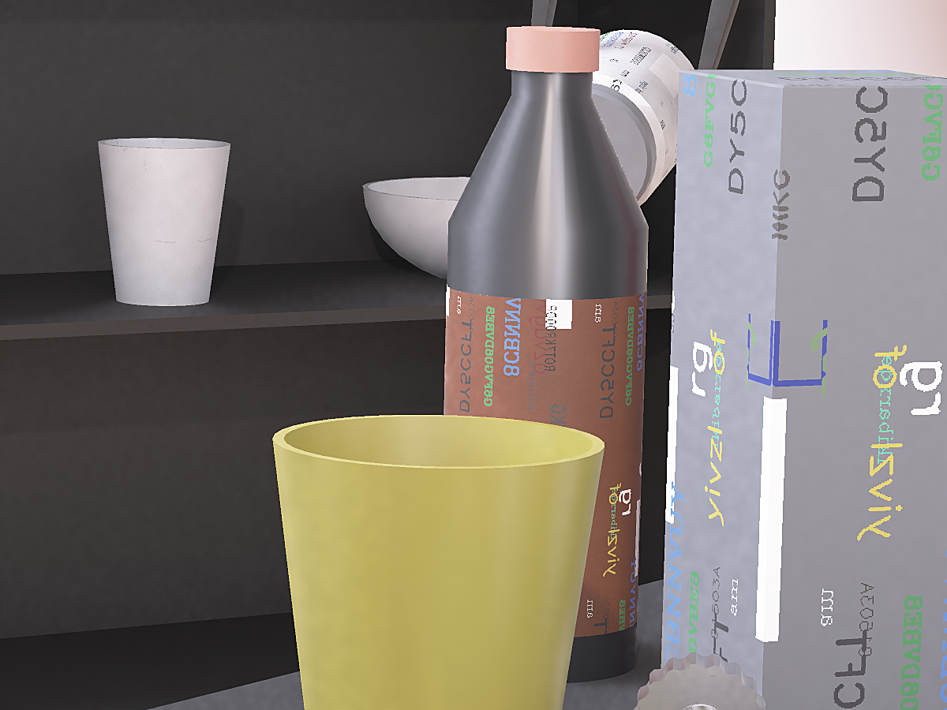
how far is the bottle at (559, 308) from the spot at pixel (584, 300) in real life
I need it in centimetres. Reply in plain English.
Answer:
Approximately 0.8 centimeters.
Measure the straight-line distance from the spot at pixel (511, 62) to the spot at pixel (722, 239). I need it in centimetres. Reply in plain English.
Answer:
Straight line: 11.4 centimeters.
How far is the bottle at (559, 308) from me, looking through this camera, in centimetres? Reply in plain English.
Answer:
I'd estimate 114.8 centimeters.
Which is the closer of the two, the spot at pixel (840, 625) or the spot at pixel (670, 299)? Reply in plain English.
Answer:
Should be the spot at pixel (840, 625).
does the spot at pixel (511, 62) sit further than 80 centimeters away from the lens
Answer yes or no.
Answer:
yes
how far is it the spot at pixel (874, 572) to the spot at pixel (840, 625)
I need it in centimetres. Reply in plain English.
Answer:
Roughly 1.9 centimeters.
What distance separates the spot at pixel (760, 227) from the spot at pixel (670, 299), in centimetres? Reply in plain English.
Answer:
The distance is about 96.4 centimeters.
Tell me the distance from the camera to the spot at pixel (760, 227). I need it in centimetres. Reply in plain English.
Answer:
Maybe 106.2 centimeters.
